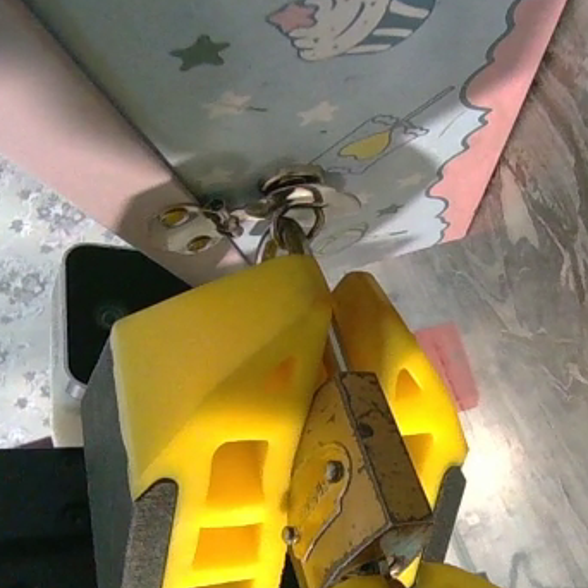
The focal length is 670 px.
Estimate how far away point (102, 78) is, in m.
0.077
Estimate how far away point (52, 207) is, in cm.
67.2
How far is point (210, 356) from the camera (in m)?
0.099
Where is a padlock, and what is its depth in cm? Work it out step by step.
Pixel: (356, 478)
Endpoints: (315, 397), (372, 564)
Size in pixels = √((372 - 315)² + (564 - 397)²) = 176 px
Physical size ≈ 2.6 cm
Depth = focal length · physical size / size in pixels = 670 · 2.6 / 176 = 9.9 cm
